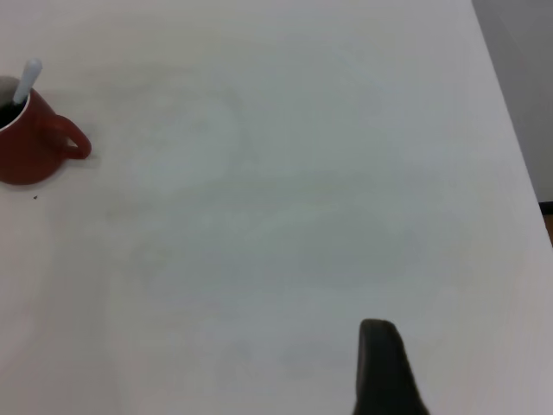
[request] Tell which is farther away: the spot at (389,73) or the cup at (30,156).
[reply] The spot at (389,73) is more distant.
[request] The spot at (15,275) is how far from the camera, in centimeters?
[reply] Around 52.3 centimeters.
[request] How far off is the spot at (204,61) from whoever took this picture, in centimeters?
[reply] Depth: 64.9 centimeters.
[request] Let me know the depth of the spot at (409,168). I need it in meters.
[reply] That's 0.560 meters.
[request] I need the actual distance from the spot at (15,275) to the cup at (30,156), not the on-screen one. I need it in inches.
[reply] Roughly 4.7 inches.
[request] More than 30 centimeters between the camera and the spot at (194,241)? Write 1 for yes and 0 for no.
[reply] 1
